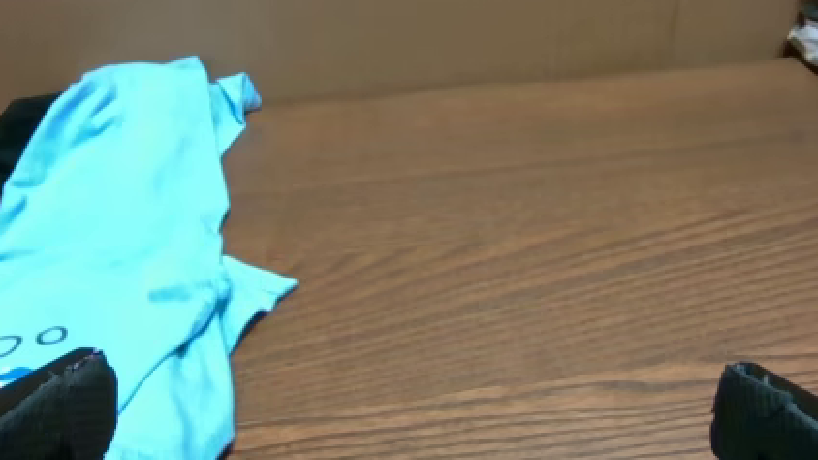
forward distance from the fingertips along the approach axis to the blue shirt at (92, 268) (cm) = 23
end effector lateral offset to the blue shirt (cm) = 19 left
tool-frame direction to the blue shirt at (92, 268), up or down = down
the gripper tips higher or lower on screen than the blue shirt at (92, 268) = lower
